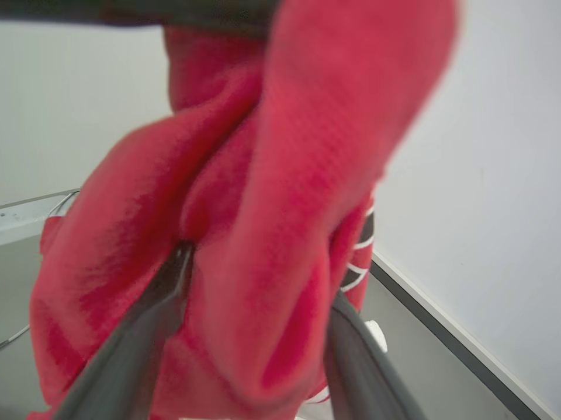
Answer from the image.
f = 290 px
Input: From the camera's point of view, is point (405, 319) or point (9, 305) farther away?
Output: point (405, 319)
Input: Are the camera and point (509, 156) separated by more than 40cm? (yes/no)
Output: Yes.
Input: How far away from the viewer does point (445, 219) sit (centimeters)?
Output: 66.3
Input: Of point (482, 143) and point (407, 257), which lies nearer to the camera?
Output: point (482, 143)
Input: How much distance separates the camera from point (411, 150) (centimeters)?
Output: 69.9
Input: What is the true 3D distance from point (482, 143) to point (445, 219) (centimeters)?
Output: 16.9
